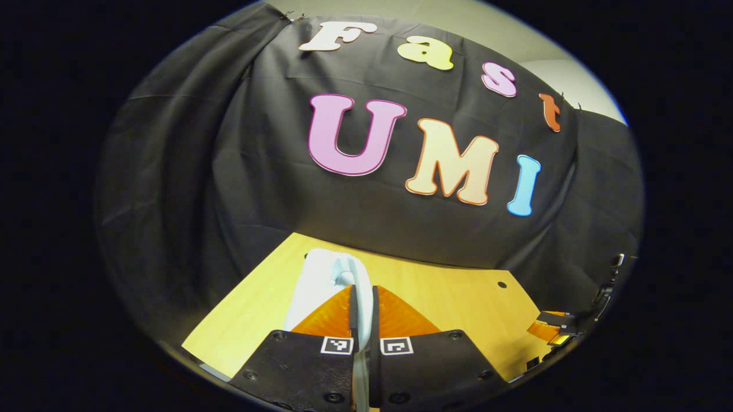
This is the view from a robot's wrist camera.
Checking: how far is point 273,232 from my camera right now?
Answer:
77.0 centimeters or so.
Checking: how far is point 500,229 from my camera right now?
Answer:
65.4 centimeters or so.
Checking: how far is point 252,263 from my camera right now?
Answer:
82.1 centimeters or so.
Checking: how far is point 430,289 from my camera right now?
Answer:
57.1 centimeters or so.
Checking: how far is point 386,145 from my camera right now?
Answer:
59.2 centimeters or so.
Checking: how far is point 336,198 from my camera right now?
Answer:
68.5 centimeters or so.
